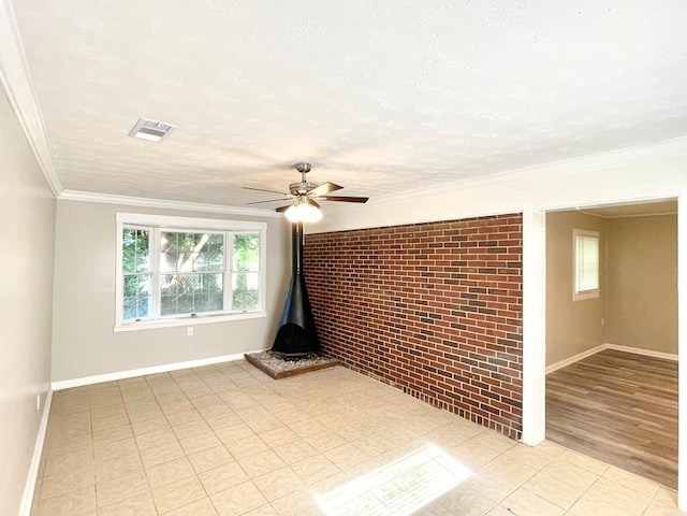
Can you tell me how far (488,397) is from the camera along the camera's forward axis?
3389 millimetres

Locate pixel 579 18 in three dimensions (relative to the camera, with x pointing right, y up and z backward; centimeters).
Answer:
(76, 77, -116)

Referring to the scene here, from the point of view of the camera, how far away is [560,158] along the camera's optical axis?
2.74m

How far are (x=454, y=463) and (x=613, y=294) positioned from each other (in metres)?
5.27

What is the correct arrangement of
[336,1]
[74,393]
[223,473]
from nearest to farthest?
[336,1]
[223,473]
[74,393]

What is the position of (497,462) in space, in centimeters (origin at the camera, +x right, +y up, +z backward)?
(122, -161, -282)

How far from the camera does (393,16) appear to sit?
1153 mm

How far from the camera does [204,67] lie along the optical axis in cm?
146

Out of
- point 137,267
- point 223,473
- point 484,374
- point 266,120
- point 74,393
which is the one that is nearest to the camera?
point 266,120

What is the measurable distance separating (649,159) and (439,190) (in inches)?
68.3

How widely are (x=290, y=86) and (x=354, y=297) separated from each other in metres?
3.70

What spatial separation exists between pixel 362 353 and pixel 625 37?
168 inches

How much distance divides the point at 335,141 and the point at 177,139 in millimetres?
1035

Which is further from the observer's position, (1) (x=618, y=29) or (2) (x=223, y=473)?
(2) (x=223, y=473)

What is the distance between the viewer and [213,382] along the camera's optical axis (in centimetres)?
459

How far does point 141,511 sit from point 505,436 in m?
2.91

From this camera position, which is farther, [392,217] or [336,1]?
[392,217]

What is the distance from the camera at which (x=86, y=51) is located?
1.36m

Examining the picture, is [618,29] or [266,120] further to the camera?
[266,120]

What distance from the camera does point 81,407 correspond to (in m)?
3.76

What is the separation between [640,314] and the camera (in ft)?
19.6

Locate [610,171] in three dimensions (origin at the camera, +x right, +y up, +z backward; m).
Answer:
(1.96, 0.63, -2.62)

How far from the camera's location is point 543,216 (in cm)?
320
